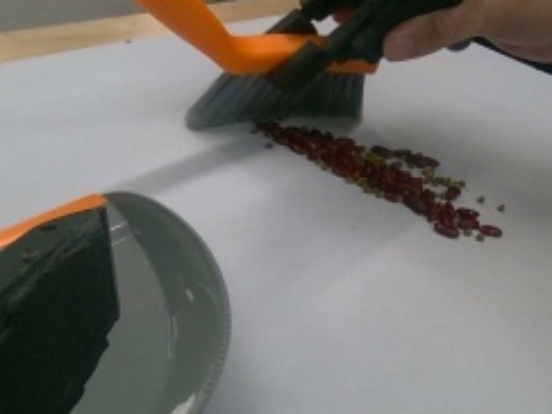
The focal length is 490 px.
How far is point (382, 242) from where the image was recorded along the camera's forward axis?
0.29m

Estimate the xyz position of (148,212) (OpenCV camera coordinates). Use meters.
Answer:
(-0.062, 0.003, 0.246)

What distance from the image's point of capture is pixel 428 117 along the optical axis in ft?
1.41

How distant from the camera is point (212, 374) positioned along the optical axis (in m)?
0.17

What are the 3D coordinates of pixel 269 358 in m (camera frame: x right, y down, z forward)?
(-0.003, 0.066, 0.215)

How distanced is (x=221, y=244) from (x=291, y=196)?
0.208 ft

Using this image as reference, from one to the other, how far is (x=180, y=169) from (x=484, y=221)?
200mm

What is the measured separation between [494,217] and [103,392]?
0.852ft

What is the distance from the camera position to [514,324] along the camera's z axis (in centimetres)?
25.1

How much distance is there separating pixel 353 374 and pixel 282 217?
0.11 m

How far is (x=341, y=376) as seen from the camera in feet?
0.70

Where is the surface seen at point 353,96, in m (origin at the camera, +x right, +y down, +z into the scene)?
(0.062, -0.088, 0.394)

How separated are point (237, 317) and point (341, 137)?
19.0 centimetres

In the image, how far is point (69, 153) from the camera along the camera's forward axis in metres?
0.31

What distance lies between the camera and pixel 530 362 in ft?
0.76

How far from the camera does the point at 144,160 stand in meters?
0.32

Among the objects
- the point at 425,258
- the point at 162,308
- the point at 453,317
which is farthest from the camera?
the point at 425,258

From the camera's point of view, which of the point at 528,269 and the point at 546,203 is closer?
the point at 528,269

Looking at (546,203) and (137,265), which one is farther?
(546,203)

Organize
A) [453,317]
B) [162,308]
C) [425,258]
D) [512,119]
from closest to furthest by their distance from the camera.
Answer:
[162,308], [453,317], [425,258], [512,119]

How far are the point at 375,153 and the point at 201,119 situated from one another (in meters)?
0.13

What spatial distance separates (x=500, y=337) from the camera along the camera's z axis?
9.54 inches

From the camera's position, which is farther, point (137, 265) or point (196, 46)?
point (196, 46)
